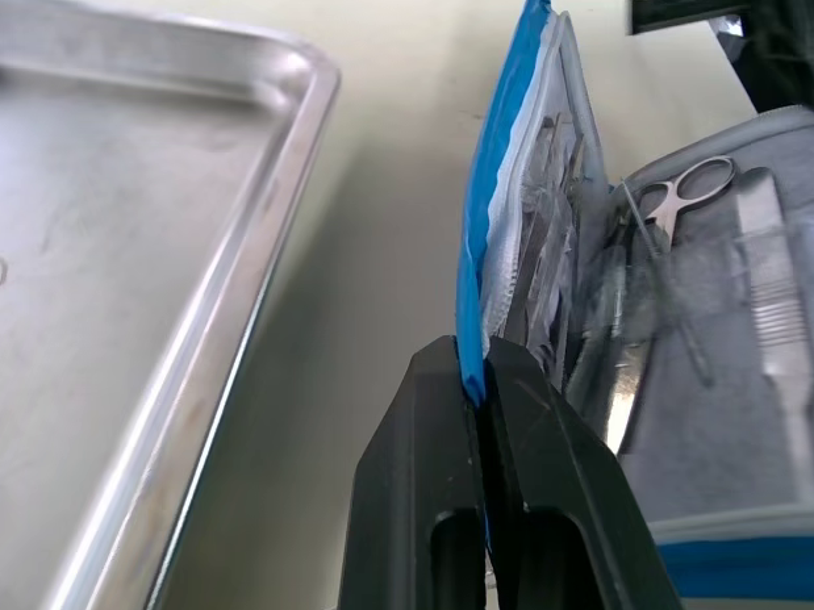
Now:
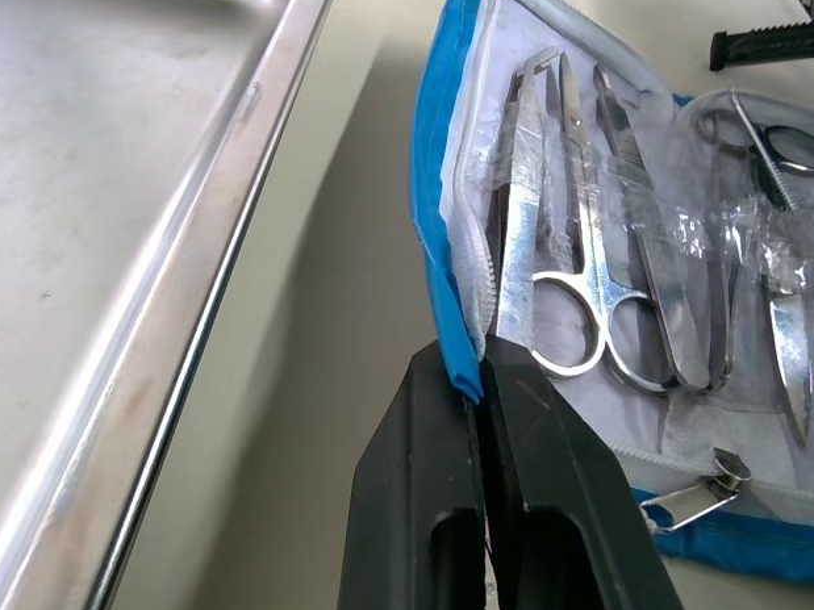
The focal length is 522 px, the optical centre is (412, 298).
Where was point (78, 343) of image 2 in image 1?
[142, 380]
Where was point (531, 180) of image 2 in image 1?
hidden
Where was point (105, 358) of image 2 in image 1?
[163, 390]
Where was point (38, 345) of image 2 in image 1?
[112, 382]
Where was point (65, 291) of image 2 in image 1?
[130, 341]
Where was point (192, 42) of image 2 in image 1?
[223, 137]
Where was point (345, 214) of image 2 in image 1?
[344, 276]
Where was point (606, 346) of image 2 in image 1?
hidden
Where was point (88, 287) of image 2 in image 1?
[148, 337]
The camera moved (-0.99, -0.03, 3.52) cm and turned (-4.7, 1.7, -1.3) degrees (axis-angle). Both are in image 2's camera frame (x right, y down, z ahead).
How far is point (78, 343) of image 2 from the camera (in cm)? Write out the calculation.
Match in image 1: (142, 380)
Lens distortion: small
Corrected for the turn = (142, 380) rotated by (4.7, -1.7, 1.3) degrees = (123, 331)
Parallax in x = 123 - 78 = 45 px
Pixels from centre = 123 - 412 = -289 px
Depth = (focal length · move right - pixels from centre · move ahead) / parallax = (522 · (-0.99) - (-289) · 3.52) / 45 = (-516.78 - (-1017.28)) / 45 = 500.5 / 45 = 11.1 cm
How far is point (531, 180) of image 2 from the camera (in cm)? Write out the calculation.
Match in image 1: hidden, so can't triangulate
Depth by eye ≈ 12.9 cm
